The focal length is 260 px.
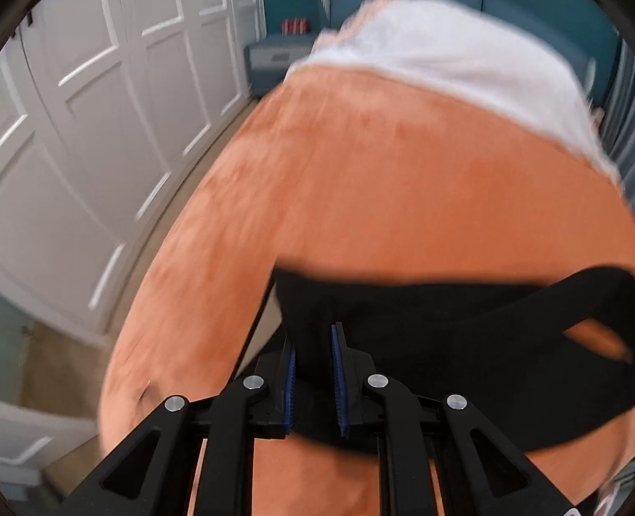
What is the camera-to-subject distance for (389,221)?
36.1 cm

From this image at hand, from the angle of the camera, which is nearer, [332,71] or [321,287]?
[321,287]

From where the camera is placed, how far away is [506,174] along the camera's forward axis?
45.4 cm

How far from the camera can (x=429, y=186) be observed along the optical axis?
1.337 feet

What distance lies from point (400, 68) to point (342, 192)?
720 mm

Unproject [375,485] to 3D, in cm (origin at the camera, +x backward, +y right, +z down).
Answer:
(-18.1, 6.1, 23.2)

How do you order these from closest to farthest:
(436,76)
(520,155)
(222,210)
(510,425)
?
(510,425) < (222,210) < (520,155) < (436,76)

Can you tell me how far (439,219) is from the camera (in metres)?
0.368

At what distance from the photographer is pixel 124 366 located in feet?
0.775

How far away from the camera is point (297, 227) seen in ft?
1.148

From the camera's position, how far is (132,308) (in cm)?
27.9

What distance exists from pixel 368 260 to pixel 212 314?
0.669ft

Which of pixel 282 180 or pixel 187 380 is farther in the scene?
pixel 282 180

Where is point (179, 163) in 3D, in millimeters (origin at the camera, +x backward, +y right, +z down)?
(-1024, -644, -447)

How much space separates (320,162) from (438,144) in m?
0.284

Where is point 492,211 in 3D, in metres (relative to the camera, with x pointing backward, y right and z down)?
(-0.387, 0.320, -0.089)

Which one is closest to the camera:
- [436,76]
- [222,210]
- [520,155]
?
[222,210]

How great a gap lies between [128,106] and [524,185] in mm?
1236

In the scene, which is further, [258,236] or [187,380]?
[258,236]

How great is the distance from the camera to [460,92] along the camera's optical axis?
0.665 m

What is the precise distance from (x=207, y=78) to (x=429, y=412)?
4.807 ft

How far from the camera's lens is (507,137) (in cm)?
56.2

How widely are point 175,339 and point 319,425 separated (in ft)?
0.618
